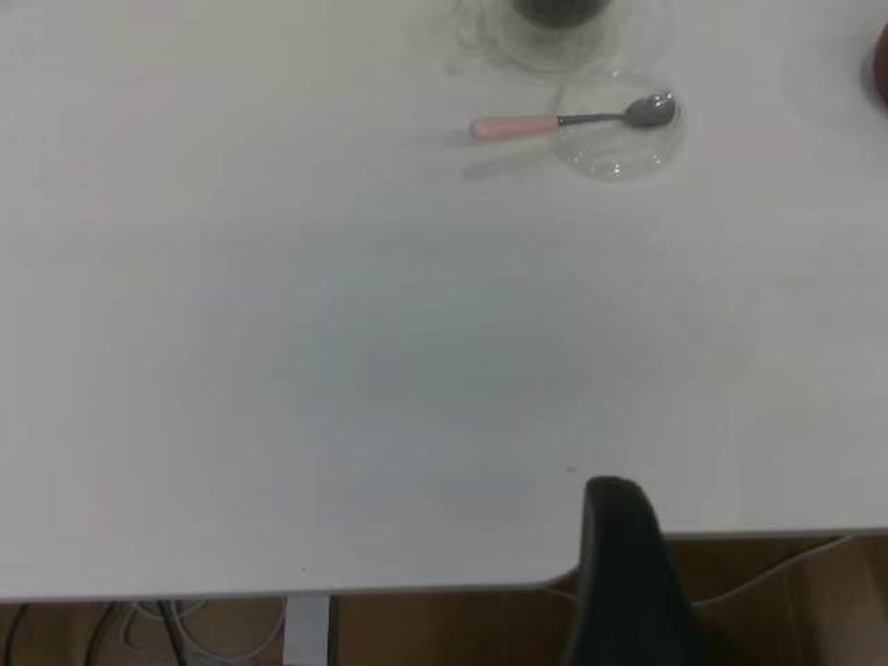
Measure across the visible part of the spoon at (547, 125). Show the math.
True size ≈ 13.4 cm
Edge pixels: (474, 135), (676, 108)
Size in pixels = √((676 − 474)² + (135 − 108)²) = 204 px
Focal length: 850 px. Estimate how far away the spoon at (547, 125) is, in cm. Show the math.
Depth = focal length × true size ÷ size in pixels = 850 × 13.4 ÷ 204 = 55.8 cm
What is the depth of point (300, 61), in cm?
60.0
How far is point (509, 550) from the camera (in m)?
0.459
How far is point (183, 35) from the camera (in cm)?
61.2
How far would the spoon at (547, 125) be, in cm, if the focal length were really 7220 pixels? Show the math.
Depth = focal length × true size ÷ size in pixels = 7220 × 13.4 ÷ 204 = 474.3 cm
